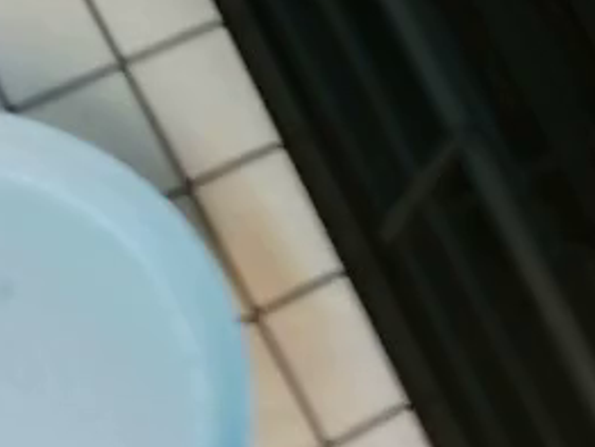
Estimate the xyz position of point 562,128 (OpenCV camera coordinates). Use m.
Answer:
(0.092, -0.033, 0.476)

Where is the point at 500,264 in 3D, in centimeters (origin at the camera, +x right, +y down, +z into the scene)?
(6.8, 1.4, 45.9)

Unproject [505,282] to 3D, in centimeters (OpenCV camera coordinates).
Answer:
(6.9, 2.0, 45.8)

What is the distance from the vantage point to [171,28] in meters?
0.463

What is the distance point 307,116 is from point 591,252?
4.22 inches

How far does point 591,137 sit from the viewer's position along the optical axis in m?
0.477

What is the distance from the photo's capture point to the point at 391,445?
0.437 metres

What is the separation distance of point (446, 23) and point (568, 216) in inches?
3.14

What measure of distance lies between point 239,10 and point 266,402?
0.133 m

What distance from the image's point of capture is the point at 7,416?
41.1 centimetres

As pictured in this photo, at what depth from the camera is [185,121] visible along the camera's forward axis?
0.454 metres

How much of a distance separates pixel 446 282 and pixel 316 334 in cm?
4.7

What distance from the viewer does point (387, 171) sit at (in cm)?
45.8

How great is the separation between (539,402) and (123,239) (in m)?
0.145

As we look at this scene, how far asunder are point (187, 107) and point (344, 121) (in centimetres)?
5.3

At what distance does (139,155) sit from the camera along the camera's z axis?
44.9cm

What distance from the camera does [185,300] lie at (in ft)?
1.379

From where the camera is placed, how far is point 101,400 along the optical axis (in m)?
0.416
